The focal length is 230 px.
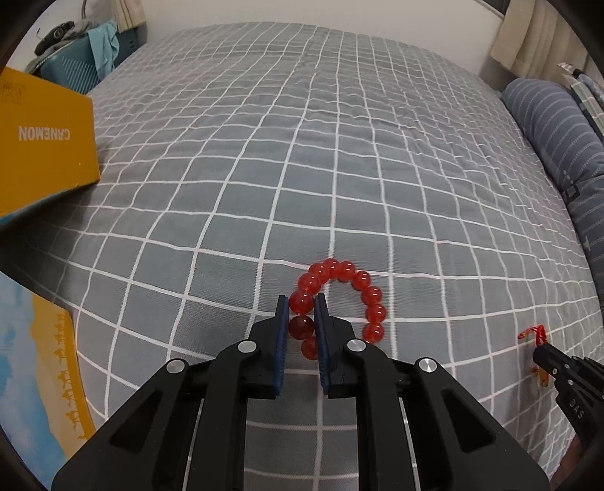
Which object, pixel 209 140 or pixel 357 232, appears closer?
pixel 357 232

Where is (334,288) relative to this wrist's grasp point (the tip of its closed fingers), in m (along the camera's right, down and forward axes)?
(0.024, -0.007, 0.028)

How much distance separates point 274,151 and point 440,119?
1.190 ft

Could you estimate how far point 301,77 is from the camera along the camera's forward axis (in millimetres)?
363

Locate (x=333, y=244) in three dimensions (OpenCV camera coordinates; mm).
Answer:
(25, -2, 177)

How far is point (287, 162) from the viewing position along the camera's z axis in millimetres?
223

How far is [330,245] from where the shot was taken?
0.578 ft

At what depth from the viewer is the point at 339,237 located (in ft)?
0.593

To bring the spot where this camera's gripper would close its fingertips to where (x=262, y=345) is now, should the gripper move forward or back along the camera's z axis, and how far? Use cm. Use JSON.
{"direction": "back", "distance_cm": 5.4}

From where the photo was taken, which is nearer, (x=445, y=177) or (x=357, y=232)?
(x=357, y=232)

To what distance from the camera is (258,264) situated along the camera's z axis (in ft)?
0.533

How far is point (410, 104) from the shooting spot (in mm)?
359

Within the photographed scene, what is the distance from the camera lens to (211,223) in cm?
17.7

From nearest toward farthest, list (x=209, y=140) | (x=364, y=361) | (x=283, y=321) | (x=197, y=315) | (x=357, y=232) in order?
(x=364, y=361), (x=283, y=321), (x=197, y=315), (x=357, y=232), (x=209, y=140)

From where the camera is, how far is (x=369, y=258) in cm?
17.3

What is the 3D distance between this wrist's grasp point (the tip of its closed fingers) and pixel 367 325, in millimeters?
49

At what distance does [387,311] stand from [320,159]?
164 mm

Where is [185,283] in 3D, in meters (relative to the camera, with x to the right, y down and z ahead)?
(-0.081, 0.025, 0.148)

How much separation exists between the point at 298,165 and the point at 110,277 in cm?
20.2

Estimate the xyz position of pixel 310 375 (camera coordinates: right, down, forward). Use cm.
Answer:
(0.6, 7.8, 12.7)

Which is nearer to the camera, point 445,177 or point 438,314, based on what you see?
point 438,314

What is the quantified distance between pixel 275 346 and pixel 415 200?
206mm

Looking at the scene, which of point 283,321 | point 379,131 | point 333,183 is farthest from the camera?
point 379,131

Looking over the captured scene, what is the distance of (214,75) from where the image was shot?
0.368m

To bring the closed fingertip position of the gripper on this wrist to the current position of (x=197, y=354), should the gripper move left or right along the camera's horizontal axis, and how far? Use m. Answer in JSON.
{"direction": "left", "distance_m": 0.064}

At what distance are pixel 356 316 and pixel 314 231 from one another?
0.238ft

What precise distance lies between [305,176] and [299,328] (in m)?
0.147
